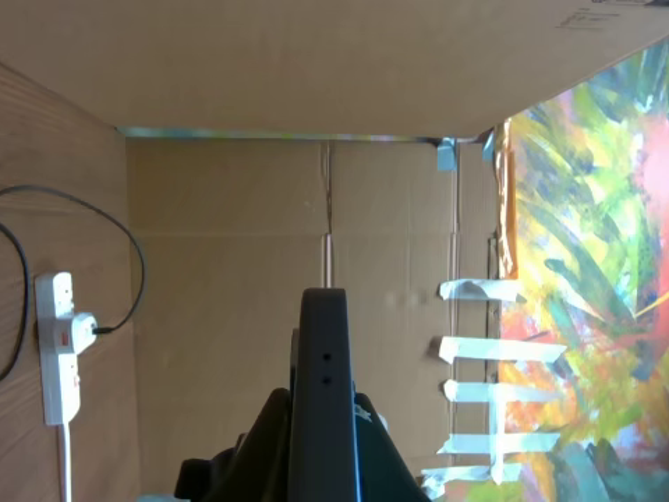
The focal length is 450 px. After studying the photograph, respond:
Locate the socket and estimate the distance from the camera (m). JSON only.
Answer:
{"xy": [56, 366], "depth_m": 0.593}

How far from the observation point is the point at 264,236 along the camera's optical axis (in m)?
1.007

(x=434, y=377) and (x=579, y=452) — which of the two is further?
(x=579, y=452)

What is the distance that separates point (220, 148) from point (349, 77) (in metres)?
0.462

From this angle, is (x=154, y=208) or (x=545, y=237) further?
(x=545, y=237)

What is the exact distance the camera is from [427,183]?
1045 mm

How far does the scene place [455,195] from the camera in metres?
1.056

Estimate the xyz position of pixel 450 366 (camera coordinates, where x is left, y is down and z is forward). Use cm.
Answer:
(-27.9, 27.6, 109.1)

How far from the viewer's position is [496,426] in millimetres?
1121

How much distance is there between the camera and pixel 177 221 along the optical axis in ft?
3.218

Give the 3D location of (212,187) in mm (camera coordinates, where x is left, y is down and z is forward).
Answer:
(266, -138, 984)

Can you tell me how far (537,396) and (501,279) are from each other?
0.316m

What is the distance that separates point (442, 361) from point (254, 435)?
42.38 inches

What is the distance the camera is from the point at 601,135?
1.095 m

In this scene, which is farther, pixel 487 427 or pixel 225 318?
pixel 487 427

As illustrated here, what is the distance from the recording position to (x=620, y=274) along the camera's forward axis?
113.1 cm

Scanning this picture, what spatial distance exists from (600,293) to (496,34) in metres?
0.886

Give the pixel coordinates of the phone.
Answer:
[328,379]

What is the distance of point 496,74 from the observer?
1.950ft
